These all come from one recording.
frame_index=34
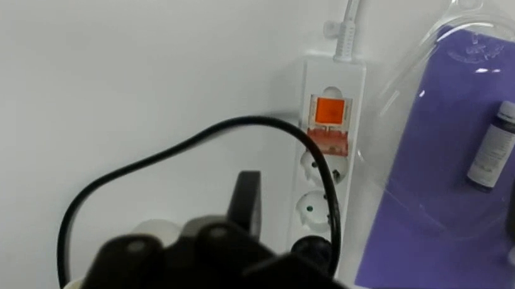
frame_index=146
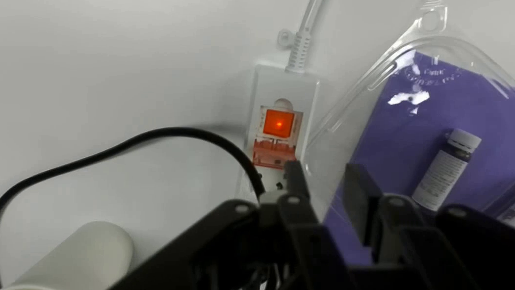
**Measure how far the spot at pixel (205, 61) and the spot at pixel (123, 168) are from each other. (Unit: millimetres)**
Around 125mm

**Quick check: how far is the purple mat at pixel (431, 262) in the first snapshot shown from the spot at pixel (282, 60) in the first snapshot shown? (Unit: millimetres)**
Around 241mm

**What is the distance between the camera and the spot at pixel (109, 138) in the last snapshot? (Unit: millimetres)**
Around 320mm

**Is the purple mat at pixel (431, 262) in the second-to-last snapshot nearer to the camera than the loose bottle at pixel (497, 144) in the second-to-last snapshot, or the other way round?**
The loose bottle

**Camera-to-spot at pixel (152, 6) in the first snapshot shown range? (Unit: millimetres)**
Around 391mm

